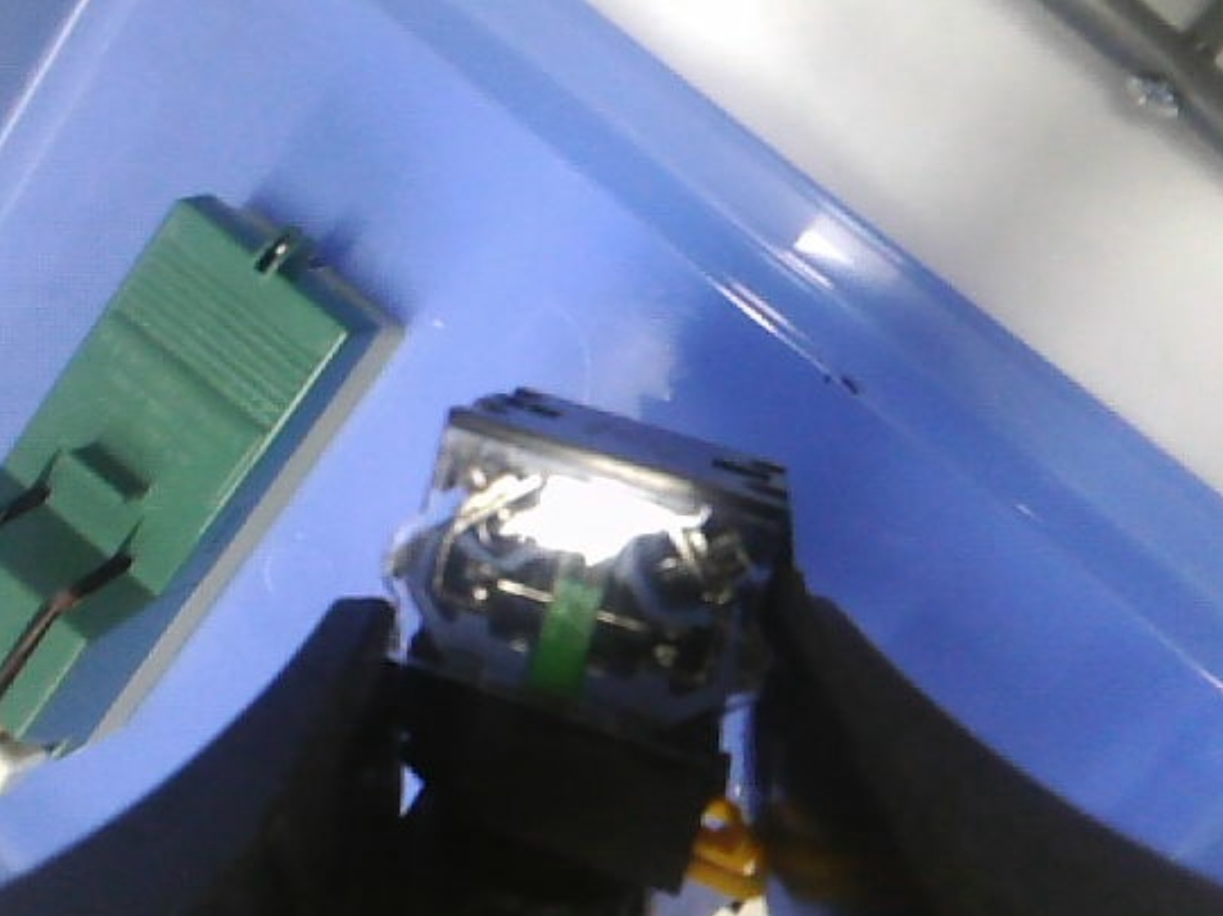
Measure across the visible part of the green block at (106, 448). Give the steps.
True span ≈ 4.2 cm
Edges: (44, 402), (213, 527)
Span in the image = sqrt((213 - 44)^2 + (527 - 402)^2) = 210 px
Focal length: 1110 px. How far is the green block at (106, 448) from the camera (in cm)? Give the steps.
Depth = focal length * true span / span in the image = 1110 * 4.2 / 210 = 22.2 cm
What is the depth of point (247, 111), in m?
0.239
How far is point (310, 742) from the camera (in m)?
0.087
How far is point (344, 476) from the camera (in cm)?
24.4
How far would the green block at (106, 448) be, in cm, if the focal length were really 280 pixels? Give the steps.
Depth = focal length * true span / span in the image = 280 * 4.2 / 210 = 5.6 cm
